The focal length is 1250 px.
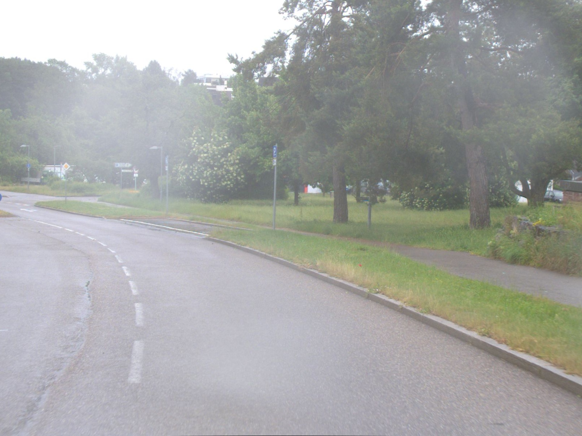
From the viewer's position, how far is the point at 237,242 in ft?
119

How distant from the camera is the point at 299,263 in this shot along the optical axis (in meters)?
25.7

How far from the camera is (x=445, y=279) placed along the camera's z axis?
19.1m

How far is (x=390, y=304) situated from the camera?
674 inches

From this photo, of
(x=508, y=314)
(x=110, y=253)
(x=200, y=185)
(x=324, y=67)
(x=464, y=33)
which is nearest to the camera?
(x=508, y=314)

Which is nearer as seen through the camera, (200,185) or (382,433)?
(382,433)

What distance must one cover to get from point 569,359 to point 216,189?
227ft

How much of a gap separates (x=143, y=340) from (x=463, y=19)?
2746cm

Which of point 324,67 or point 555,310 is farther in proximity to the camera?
point 324,67

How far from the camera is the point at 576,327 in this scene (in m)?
12.7

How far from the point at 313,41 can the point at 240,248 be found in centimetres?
1863

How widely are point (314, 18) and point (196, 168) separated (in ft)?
94.1

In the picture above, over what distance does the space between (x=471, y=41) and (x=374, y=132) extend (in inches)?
178

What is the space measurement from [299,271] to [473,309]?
969cm

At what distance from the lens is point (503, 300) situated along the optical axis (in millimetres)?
16342

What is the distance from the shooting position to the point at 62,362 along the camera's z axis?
1178 centimetres

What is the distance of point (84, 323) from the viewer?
1527 centimetres

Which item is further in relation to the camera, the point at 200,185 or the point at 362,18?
the point at 200,185

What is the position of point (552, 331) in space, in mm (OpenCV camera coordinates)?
(2540, 1100, 12146)

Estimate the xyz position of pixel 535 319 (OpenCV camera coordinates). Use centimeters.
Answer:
(265, 109, 1357)

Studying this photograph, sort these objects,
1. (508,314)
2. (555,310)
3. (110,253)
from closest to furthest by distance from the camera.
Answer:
1. (508,314)
2. (555,310)
3. (110,253)

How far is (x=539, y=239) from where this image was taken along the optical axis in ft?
82.9

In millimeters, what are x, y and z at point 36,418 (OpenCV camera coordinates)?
(-1799, 1409, 8796)
